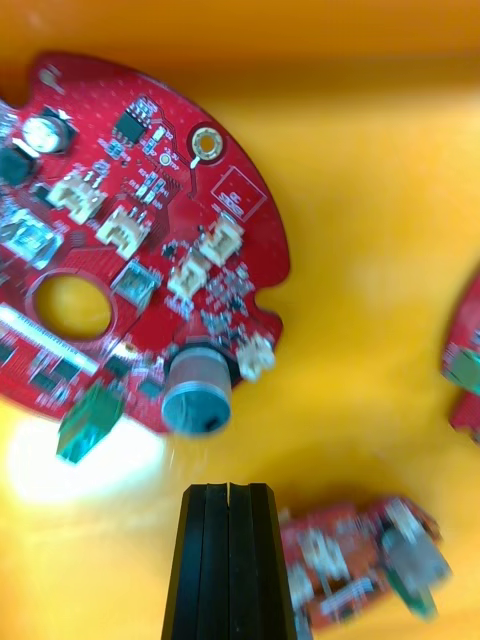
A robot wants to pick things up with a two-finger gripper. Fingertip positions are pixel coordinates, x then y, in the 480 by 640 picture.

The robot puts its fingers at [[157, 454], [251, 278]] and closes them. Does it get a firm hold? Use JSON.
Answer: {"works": true}

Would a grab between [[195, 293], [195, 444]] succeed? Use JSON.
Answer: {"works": true}

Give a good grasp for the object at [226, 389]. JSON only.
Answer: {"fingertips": [[141, 383], [279, 372]]}

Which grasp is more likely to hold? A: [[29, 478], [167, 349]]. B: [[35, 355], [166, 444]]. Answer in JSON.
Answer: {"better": "B", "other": "blocked"}

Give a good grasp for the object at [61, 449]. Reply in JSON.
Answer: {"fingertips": [[41, 387], [133, 444]]}

